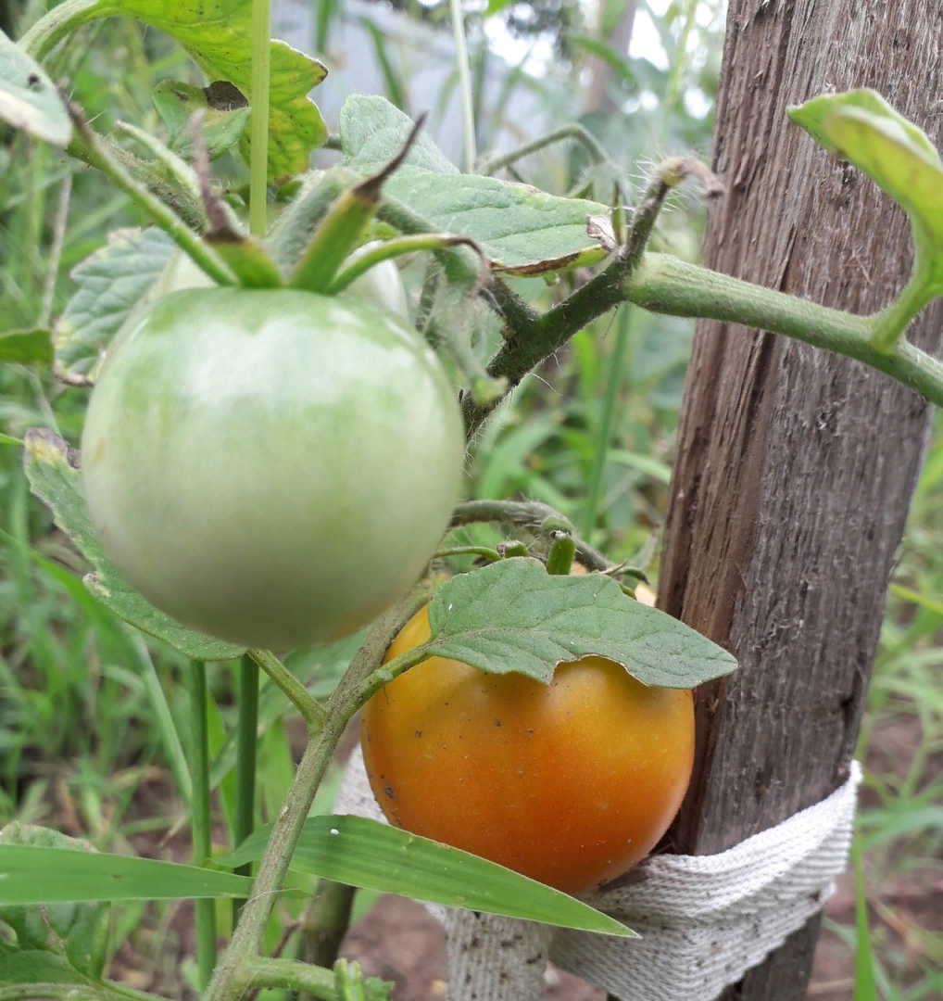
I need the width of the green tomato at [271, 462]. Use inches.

2.1 in

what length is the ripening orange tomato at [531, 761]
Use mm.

69 mm

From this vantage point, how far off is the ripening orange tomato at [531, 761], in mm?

276 mm

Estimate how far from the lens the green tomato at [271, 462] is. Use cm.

18.6 cm

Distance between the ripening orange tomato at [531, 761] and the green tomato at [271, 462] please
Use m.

0.115 m

